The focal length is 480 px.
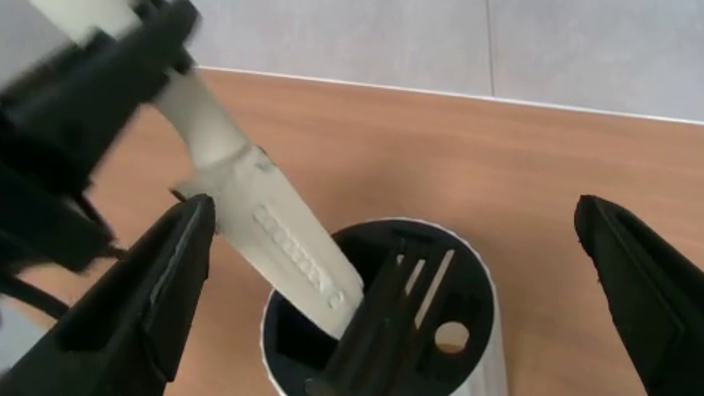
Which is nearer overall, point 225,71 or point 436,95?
point 436,95

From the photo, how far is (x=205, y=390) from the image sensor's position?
52.4cm

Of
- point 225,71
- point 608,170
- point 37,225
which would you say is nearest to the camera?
point 37,225

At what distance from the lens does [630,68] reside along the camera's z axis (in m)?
0.612

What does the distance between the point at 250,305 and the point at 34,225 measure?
17.03 inches

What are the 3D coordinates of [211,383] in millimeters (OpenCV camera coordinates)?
(-156, 206, 531)

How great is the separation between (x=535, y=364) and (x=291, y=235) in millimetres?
314

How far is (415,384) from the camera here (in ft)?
0.864

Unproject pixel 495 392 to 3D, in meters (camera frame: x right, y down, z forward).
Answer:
(0.092, 0.125, 0.304)

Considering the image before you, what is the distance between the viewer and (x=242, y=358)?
54.5 cm

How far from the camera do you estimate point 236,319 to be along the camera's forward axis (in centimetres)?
58.6

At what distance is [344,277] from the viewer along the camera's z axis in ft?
0.984

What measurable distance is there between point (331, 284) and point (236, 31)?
82.9 centimetres

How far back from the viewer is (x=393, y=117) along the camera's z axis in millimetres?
819

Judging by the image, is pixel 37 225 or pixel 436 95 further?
pixel 436 95

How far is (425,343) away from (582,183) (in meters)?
0.420

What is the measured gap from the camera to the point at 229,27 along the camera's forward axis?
99.6 centimetres

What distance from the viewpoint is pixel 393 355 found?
0.910 feet

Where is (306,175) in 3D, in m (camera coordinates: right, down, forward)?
(-0.071, -0.035, 0.763)

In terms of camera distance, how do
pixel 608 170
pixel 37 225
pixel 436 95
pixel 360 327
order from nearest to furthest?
pixel 37 225 < pixel 360 327 < pixel 608 170 < pixel 436 95

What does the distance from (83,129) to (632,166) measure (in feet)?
1.997

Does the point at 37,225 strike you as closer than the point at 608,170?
Yes

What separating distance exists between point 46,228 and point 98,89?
0.192ft
